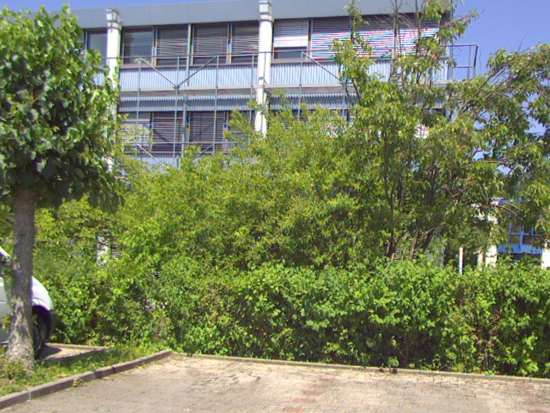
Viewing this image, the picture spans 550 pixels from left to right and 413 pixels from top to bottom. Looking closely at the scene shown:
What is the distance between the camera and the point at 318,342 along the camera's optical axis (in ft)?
27.4

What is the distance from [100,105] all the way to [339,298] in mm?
3874

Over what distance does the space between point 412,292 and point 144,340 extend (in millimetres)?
4113

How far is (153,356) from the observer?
8.13 meters

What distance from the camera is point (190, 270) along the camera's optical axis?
9.28m

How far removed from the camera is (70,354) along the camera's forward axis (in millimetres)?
7321

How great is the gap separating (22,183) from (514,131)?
8472mm

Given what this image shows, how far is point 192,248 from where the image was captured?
11061mm

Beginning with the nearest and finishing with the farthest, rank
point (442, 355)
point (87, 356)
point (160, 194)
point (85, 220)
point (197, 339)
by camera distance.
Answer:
point (87, 356) → point (442, 355) → point (197, 339) → point (160, 194) → point (85, 220)

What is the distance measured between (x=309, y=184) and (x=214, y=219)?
2.63 meters

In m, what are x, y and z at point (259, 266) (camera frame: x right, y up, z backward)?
(-0.22, -0.86, -8.52)

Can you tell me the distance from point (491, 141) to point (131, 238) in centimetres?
689

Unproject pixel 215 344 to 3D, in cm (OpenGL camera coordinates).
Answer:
(-90, -203, -877)

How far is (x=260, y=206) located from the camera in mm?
8697

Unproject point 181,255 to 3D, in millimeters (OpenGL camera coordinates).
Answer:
(-1681, -856, -10596)

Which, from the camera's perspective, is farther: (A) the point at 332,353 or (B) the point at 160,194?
(B) the point at 160,194

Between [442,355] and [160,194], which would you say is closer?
[442,355]

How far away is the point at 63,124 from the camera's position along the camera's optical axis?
6621mm

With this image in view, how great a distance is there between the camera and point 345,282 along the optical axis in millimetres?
8146

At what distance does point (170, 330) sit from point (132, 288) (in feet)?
3.16

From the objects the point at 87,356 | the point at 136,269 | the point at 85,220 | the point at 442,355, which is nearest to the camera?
the point at 87,356

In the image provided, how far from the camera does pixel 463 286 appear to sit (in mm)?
7867

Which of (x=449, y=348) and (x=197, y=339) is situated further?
(x=197, y=339)
